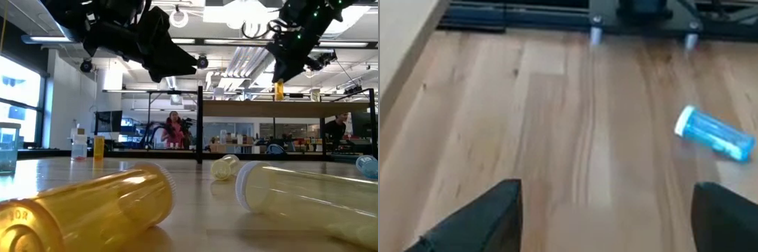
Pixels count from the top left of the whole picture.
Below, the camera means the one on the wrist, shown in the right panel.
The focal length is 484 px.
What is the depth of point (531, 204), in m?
0.352
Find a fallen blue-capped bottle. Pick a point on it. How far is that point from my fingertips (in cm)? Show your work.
Where the fingertips would meet: pixel (617, 204), depth ≈ 11.0 cm
Fallen blue-capped bottle: pixel (715, 133), depth ≈ 39.9 cm
Forward = object depth - fingertip depth = 39.9 - 11.0 = 28.9 cm
Right of the fingertips ≈ 10.8 cm
Down from the fingertips ≈ -0.8 cm
Total distance = sqrt(forward^2 + right^2 + down^2) = sqrt(28.9^2 + 10.8^2 + (-0.8)^2) = 30.9 cm
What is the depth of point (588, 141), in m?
0.410
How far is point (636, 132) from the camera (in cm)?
42.3
